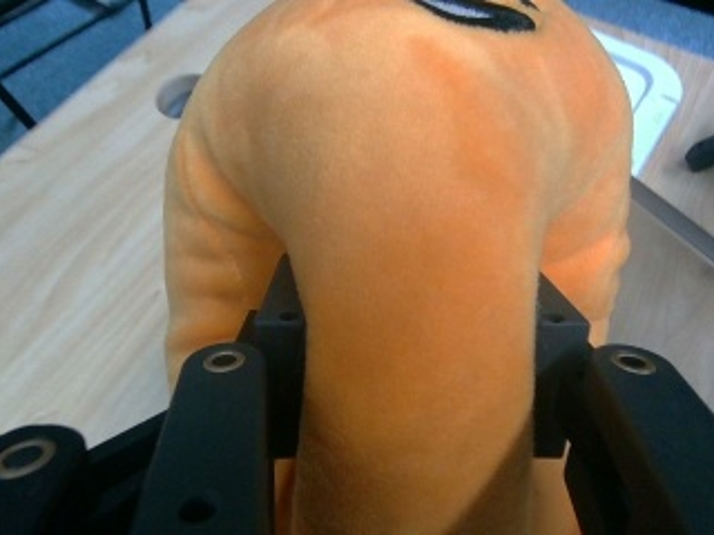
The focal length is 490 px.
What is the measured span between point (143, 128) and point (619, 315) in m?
0.37

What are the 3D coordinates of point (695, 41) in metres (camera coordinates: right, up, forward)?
(0.915, 0.614, 1.306)

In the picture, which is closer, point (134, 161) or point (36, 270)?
point (36, 270)

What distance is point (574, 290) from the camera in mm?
119

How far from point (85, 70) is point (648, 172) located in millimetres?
1420

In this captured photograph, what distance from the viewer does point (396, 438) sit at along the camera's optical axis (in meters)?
0.07

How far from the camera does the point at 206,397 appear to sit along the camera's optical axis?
65mm

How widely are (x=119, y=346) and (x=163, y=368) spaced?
3.5 cm

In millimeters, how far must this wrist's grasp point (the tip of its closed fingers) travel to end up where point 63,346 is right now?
276

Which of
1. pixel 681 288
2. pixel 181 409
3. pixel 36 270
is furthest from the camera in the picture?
pixel 36 270

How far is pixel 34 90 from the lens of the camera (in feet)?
4.18

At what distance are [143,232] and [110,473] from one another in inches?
11.79

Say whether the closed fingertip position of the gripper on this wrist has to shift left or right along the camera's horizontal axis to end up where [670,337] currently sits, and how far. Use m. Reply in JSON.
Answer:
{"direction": "right", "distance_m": 0.176}

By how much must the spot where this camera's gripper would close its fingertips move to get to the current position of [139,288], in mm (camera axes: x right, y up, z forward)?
(-153, -6, 205)

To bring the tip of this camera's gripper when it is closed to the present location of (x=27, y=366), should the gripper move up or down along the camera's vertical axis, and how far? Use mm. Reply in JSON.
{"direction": "down", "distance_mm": 55}

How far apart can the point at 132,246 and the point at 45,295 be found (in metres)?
0.06

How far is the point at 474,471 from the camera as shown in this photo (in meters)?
0.07

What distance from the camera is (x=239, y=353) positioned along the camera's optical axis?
76 millimetres

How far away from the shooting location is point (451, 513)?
0.07 m

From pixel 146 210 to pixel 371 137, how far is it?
1.026 feet

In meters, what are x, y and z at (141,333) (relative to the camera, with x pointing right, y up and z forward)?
(-0.136, -0.042, 0.305)

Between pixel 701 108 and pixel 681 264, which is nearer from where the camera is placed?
pixel 681 264

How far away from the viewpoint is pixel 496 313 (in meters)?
0.07

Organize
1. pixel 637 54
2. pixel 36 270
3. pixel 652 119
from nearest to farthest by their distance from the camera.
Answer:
pixel 36 270, pixel 652 119, pixel 637 54

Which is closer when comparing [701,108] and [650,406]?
[650,406]

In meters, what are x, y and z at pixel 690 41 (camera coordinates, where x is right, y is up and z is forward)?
(0.904, 0.614, 1.307)

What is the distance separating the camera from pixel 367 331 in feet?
0.25
